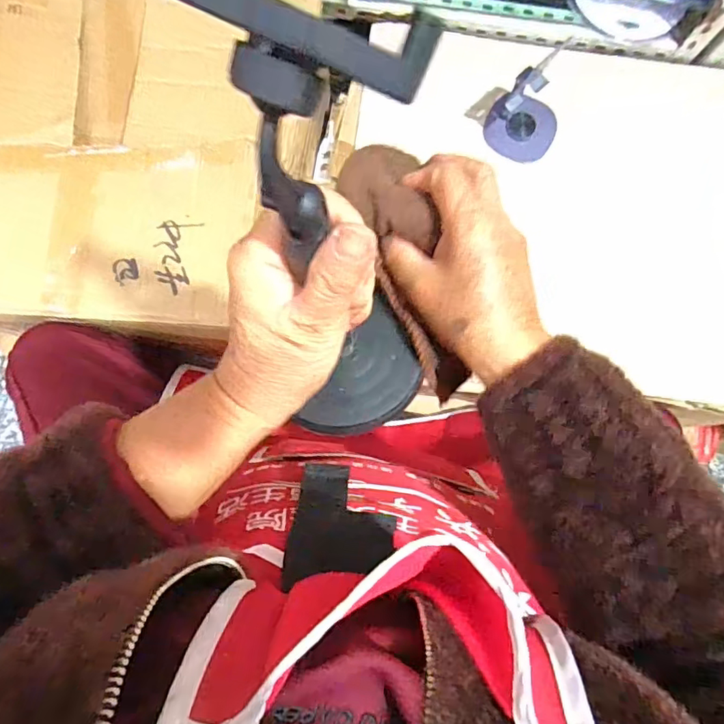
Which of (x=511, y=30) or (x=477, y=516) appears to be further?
(x=511, y=30)

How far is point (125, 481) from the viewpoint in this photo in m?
0.262

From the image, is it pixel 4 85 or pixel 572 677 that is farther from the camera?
pixel 4 85

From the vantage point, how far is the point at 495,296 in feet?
0.981

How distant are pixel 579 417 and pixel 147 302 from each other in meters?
0.440

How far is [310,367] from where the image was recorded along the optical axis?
10.14 inches

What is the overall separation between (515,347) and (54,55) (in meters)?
0.639

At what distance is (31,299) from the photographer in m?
0.546

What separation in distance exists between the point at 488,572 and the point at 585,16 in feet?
2.299

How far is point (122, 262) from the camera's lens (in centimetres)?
55.8

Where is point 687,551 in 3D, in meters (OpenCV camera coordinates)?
(0.163, 0.095, 0.267)

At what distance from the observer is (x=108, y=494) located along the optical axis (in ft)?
0.838

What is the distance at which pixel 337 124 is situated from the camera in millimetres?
640

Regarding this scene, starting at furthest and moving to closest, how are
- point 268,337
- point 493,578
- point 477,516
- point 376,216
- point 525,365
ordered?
point 477,516, point 376,216, point 525,365, point 268,337, point 493,578

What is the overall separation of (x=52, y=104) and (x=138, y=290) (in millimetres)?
266

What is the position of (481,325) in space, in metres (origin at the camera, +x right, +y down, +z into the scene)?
(0.067, -0.021, 0.300)

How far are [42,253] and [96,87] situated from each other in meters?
0.211

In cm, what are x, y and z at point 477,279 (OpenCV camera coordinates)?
(6.5, -4.6, 29.9)

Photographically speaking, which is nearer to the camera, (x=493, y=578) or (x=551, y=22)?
(x=493, y=578)

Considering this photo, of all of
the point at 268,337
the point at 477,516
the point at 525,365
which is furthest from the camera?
the point at 477,516

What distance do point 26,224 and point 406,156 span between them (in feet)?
1.476

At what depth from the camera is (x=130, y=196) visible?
22.57 inches

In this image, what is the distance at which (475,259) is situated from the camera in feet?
0.981
